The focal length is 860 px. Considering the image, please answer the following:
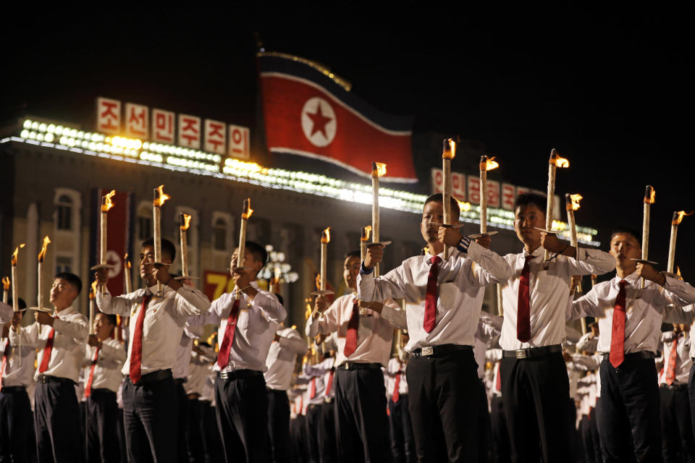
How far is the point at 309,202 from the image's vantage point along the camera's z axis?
4006cm

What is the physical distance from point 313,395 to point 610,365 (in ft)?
26.4

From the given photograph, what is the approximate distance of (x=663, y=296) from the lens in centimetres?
806

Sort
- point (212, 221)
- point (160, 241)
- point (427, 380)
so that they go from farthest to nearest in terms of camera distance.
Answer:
point (212, 221)
point (160, 241)
point (427, 380)

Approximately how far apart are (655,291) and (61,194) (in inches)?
1096

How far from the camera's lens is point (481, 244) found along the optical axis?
6570mm

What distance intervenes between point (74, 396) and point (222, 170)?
84.4ft

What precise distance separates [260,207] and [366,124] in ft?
19.6

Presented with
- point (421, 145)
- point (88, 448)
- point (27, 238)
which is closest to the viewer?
point (88, 448)

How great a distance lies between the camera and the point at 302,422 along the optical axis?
55.6 feet

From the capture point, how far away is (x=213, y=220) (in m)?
36.9

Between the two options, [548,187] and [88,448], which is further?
[88,448]

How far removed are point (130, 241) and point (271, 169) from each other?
24.8 ft

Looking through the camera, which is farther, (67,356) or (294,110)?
(294,110)

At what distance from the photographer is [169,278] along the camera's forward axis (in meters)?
7.96

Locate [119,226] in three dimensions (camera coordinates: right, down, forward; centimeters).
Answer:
(-840, -17, 3188)

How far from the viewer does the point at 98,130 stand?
31094 millimetres

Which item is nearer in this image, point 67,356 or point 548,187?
point 548,187

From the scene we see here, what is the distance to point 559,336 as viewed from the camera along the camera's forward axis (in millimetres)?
6578

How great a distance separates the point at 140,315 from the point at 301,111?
94.1 feet

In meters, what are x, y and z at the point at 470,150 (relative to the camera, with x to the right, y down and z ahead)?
(7.00, -4.58, 48.97)

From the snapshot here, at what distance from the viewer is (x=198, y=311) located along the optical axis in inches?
319

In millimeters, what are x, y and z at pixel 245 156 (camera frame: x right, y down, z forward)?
(-4225, -3090, 35625)
